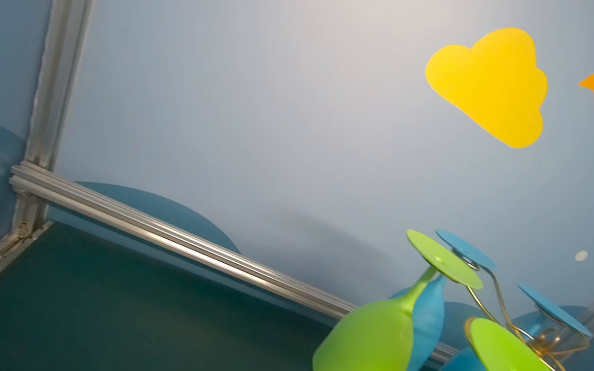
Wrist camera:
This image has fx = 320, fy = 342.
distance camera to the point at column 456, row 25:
506mm
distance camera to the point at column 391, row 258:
656mm
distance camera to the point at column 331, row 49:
494mm
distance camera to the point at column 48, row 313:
389mm
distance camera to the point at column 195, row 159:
527mm
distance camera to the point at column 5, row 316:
358mm
